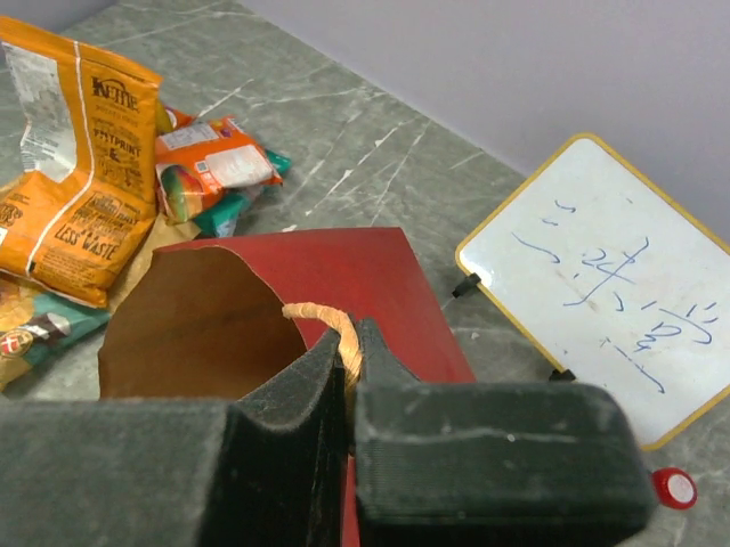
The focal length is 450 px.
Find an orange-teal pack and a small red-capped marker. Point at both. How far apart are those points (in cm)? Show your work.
Orange-teal pack: pixel (217, 171), depth ≈ 50.8 cm
Small red-capped marker: pixel (673, 488), depth ≈ 40.2 cm
Offset in the image plane ≈ 54.7 cm
Depth offset = 50.8 − 40.2 = 10.6 cm
Straight-line distance = √(offset in the image plane² + depth offset²) = √(54.7² + 10.6²) = 55.7 cm
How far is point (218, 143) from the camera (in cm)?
52.5
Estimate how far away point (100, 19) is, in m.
0.70
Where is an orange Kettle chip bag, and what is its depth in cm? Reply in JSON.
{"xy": [80, 160], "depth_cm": 50.7}
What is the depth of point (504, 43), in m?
0.54
